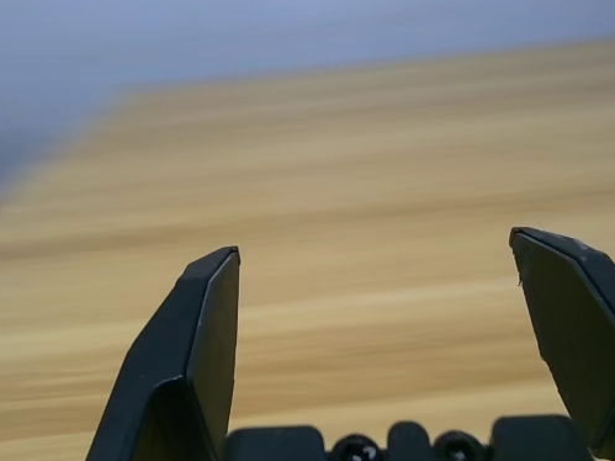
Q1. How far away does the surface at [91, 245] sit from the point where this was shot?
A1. 43.8 centimeters.

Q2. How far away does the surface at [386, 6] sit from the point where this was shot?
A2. 84.0 centimeters.

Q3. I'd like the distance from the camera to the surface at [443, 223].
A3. 41.1 centimeters.

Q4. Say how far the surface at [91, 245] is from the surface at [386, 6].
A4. 65.6 centimeters.

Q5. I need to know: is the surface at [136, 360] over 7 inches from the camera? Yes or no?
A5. No.

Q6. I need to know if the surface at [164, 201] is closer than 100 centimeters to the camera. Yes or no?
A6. Yes.

